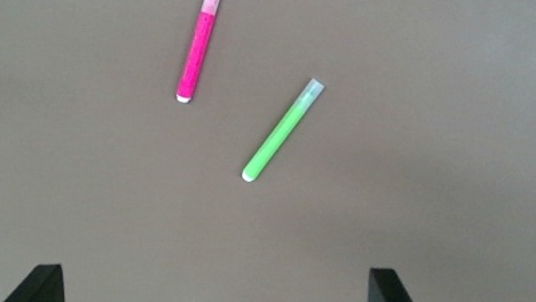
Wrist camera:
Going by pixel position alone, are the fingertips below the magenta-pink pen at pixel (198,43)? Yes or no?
Yes.
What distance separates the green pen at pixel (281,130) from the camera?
About 55 centimetres.
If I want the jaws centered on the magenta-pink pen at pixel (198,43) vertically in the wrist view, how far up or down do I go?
Up: 7 centimetres.
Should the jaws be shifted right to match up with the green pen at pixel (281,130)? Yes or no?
Yes.
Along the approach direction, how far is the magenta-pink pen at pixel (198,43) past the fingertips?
About 39 centimetres.
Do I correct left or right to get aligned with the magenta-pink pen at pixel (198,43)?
Left.
